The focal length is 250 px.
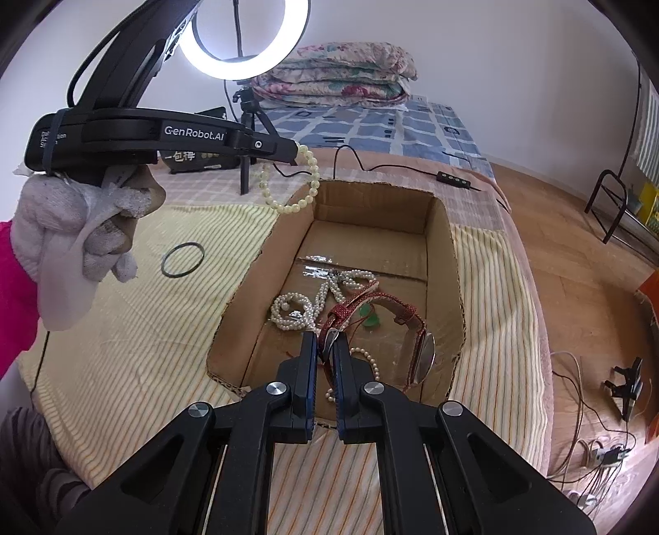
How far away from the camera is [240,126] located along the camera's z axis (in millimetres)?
111

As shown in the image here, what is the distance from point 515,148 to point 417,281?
1599mm

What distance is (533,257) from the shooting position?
2.325ft

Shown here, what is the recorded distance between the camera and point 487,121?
1.076m

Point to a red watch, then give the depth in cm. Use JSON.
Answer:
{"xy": [406, 312], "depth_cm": 12.7}

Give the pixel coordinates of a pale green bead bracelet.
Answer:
(307, 181)

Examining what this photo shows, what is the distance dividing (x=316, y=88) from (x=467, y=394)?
117.2cm

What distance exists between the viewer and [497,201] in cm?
37.8

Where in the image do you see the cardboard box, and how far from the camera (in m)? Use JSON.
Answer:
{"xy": [440, 230], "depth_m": 0.251}

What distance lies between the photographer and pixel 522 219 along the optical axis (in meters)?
0.862

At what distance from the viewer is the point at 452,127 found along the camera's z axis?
30.31 inches

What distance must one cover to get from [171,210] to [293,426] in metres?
0.474

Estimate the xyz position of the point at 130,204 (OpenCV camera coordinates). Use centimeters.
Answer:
(-10.6, -3.8, 10.5)

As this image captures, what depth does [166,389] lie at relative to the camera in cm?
19.8

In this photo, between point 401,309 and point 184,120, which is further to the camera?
point 401,309

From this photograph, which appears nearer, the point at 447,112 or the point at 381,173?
the point at 381,173

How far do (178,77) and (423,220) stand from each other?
938 millimetres

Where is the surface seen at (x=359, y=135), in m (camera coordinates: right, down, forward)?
(0.103, -0.398, 0.650)

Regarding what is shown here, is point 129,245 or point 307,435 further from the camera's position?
point 129,245

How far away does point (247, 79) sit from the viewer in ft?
1.049

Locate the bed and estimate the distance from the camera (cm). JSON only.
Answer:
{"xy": [132, 370], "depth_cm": 20.9}
